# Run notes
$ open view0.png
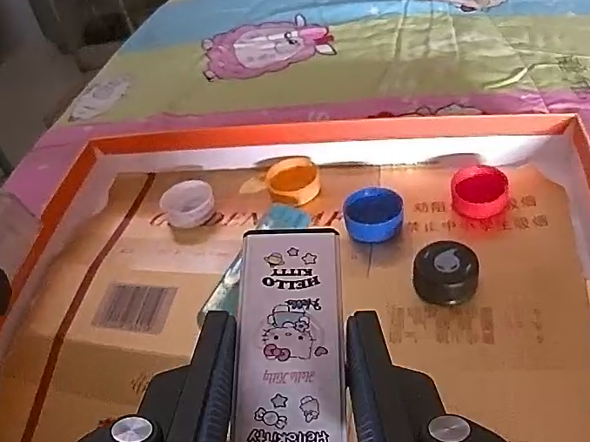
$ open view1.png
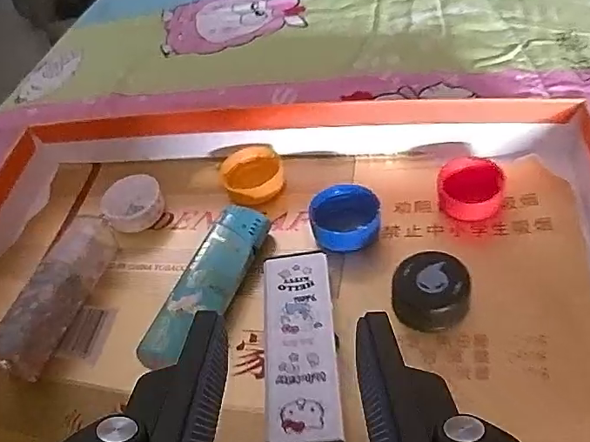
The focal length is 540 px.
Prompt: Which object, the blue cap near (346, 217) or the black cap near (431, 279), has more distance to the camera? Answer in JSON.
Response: {"answer": "blue cap"}

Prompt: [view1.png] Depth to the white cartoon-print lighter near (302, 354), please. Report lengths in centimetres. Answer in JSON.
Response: {"answer_cm": 17.6}

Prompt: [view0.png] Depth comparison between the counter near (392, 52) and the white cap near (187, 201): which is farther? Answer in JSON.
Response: {"answer": "counter"}

